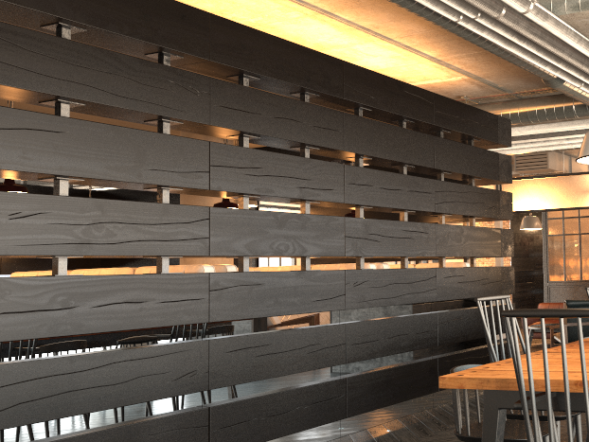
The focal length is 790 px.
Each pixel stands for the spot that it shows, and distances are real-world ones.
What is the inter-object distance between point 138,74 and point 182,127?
1.71ft

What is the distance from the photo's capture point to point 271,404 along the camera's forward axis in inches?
211

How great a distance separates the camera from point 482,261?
18.6 metres

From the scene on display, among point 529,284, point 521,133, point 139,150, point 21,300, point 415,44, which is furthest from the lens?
point 529,284

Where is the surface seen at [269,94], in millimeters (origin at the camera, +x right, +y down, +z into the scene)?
(-146, -822, 5476)

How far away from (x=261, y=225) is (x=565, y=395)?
128 inches

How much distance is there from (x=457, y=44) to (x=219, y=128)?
8.14ft

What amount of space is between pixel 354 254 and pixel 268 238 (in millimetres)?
866

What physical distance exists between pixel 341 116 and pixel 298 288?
4.31 ft

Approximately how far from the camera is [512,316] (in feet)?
7.99

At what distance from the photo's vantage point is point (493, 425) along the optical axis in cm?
289

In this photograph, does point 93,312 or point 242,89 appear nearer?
point 93,312

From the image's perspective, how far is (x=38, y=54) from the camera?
4369 mm

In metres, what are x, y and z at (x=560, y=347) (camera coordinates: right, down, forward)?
(1.17, 0.59, 3.48)

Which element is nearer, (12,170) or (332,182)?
(12,170)

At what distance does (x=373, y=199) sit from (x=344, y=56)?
1664 mm

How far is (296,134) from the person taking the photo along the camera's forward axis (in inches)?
222

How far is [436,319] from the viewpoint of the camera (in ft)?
22.3

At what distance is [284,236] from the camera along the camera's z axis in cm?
551

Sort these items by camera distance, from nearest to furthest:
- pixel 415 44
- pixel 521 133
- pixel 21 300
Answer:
pixel 21 300 → pixel 415 44 → pixel 521 133

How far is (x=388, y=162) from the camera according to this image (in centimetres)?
657

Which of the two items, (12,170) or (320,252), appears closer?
(12,170)

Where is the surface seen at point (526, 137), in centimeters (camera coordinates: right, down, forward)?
(260, -98, 896)
